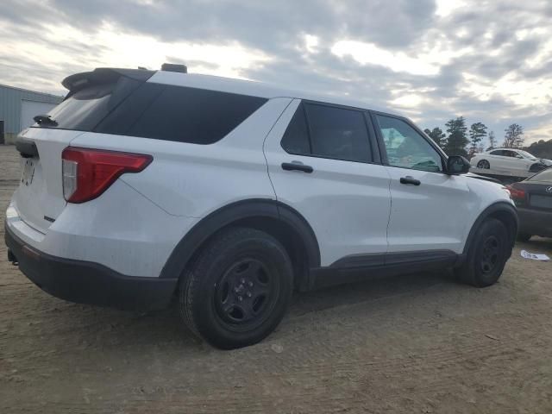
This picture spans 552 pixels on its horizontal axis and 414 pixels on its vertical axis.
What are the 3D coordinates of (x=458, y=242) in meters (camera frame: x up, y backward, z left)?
(-0.37, -4.44, -1.87)

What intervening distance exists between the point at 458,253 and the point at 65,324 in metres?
3.70

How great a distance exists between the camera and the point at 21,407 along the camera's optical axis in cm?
225

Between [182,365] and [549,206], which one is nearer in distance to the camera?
[182,365]

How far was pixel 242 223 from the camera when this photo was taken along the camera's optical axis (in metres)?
2.96

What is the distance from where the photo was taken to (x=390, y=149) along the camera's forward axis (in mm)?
3875

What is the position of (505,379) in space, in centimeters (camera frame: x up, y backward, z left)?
(-114, -286, -152)

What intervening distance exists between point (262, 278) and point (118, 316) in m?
1.24

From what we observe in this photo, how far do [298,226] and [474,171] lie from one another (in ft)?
68.0

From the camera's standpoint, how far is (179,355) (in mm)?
2873

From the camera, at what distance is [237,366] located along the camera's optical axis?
2.79 m

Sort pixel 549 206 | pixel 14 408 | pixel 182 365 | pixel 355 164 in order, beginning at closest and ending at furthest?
pixel 14 408, pixel 182 365, pixel 355 164, pixel 549 206

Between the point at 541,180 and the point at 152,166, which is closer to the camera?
the point at 152,166

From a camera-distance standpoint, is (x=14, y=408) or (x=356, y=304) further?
(x=356, y=304)

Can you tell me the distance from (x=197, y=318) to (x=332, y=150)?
1644mm

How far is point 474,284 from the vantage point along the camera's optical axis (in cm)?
482

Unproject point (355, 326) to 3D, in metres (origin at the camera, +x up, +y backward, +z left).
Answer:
(-0.98, -3.54, -0.65)

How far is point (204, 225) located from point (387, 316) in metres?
2.03

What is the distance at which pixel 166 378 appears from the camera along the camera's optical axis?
2605 mm

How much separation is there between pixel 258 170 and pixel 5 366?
6.41ft

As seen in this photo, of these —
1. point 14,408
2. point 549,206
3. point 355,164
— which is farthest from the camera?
point 549,206

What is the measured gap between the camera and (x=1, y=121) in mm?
32812

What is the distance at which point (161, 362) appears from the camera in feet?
9.11
